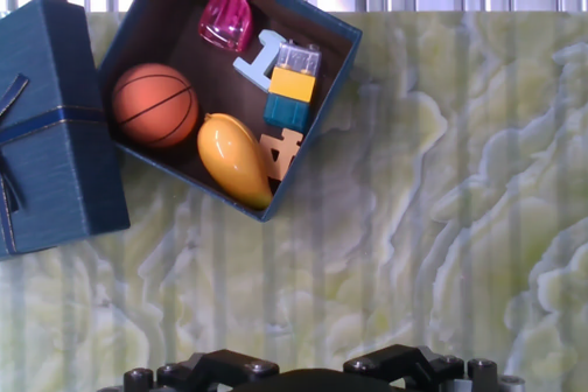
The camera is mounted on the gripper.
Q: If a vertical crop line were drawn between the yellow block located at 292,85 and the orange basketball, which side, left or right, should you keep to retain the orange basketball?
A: Left.
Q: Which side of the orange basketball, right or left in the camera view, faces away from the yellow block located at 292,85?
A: Left.
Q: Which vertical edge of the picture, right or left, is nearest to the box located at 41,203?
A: Left.
